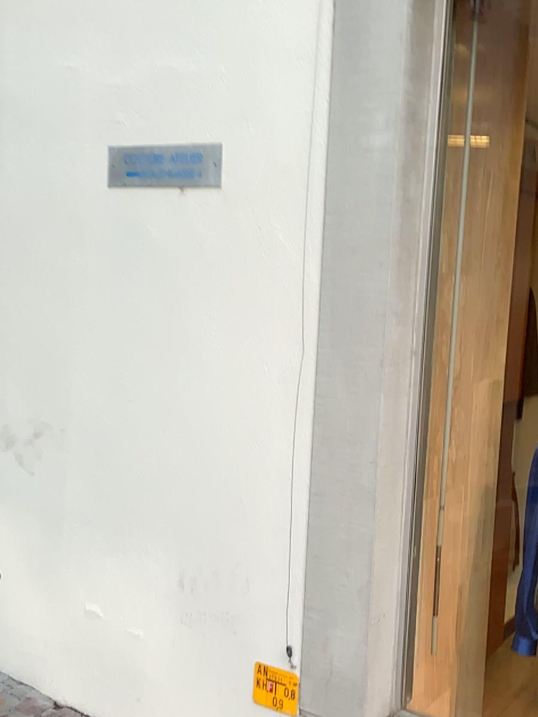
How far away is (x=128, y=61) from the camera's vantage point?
8.65 ft

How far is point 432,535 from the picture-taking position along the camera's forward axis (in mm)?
2526

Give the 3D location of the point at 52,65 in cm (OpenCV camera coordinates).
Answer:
(-62, -84, 281)

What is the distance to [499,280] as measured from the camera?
2783 millimetres

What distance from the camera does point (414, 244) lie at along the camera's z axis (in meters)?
2.23

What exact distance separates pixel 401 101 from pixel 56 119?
3.68ft

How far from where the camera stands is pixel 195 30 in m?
2.50

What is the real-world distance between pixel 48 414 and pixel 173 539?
0.58 m

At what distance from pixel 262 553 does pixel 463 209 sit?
1063mm

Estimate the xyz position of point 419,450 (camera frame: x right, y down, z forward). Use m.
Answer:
(0.38, 0.24, 2.41)

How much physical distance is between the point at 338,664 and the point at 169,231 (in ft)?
3.96

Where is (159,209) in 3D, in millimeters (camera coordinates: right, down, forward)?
(-291, -400, 2594)

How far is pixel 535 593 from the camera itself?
2.59 metres

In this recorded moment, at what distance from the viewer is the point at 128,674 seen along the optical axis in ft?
8.95

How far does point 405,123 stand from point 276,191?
1.22ft

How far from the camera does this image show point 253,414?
8.01 feet

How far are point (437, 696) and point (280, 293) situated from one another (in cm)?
116

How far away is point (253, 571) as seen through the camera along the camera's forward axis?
96.7 inches
